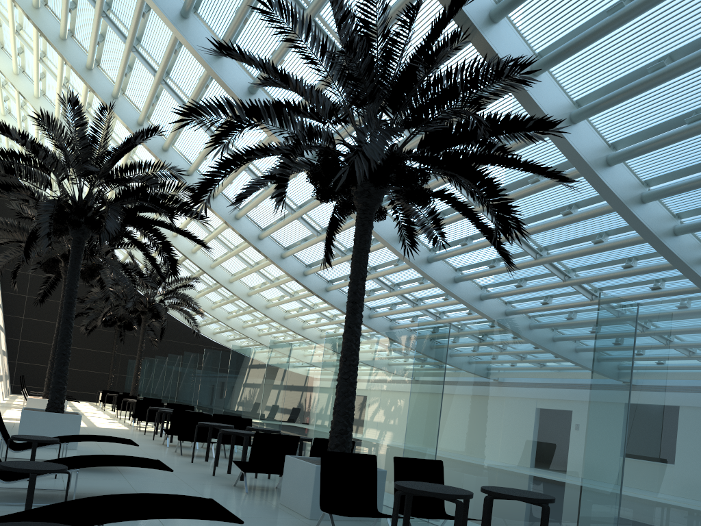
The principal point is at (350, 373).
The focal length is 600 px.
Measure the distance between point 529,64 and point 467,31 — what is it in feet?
8.10

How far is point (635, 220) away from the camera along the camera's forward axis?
986 cm

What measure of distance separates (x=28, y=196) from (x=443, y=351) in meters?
8.88

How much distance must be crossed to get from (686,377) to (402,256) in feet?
34.3

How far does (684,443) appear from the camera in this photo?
4945 millimetres

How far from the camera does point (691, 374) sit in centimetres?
497

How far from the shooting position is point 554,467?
6120mm

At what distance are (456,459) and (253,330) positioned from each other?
25589 mm

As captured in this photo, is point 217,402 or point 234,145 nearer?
point 234,145

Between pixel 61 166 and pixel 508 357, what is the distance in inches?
383

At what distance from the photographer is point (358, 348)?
796 cm

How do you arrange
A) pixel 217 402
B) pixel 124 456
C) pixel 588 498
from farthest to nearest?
pixel 217 402, pixel 124 456, pixel 588 498

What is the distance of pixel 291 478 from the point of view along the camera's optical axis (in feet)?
25.3

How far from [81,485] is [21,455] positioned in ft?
8.83

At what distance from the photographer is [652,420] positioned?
523 cm

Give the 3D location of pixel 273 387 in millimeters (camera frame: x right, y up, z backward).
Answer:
(-1660, -284, -12867)

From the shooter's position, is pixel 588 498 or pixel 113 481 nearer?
pixel 588 498

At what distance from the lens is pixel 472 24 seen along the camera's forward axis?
820 cm

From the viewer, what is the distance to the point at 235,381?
15.4 m

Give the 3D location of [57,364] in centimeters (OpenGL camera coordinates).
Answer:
(-563, 19, -1146)

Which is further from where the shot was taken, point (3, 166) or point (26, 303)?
point (26, 303)

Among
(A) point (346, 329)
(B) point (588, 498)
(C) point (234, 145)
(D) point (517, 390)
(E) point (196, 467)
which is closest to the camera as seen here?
(B) point (588, 498)

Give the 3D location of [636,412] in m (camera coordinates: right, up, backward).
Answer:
(2.58, -0.35, -5.37)
